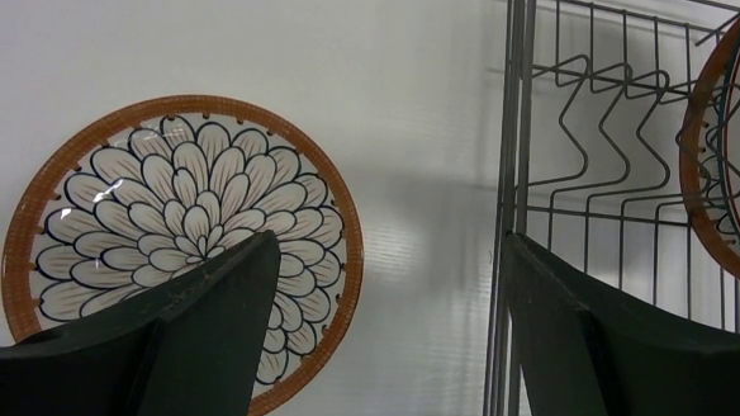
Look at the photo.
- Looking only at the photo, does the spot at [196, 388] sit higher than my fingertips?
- no
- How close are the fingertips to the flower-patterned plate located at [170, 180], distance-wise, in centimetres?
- 23.5 cm
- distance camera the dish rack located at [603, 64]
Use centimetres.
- 41.9 cm
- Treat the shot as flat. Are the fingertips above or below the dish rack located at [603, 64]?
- below
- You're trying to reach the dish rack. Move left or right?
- right
